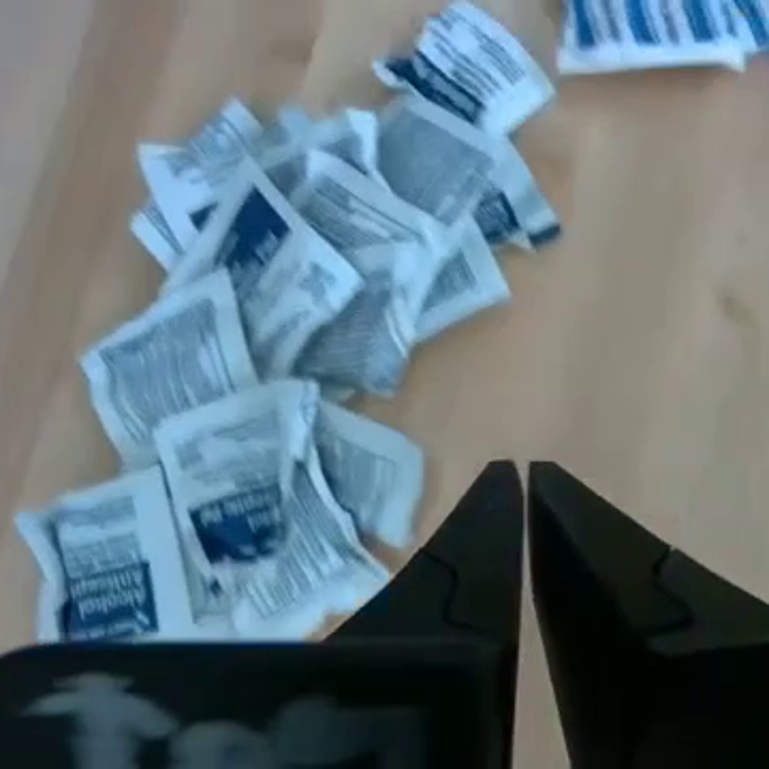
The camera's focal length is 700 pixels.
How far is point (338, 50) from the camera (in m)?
0.220
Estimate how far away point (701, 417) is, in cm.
19.6
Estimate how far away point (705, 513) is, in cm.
19.1
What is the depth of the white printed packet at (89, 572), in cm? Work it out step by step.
True size ≈ 3.7 cm
Edge pixels: (40, 584), (177, 552)
Size in pixels = √((177 − 40)² + (584 − 552)²) = 141 px
Depth = focal length × true size ÷ size in pixels = 700 × 3.7 ÷ 141 = 18.4 cm
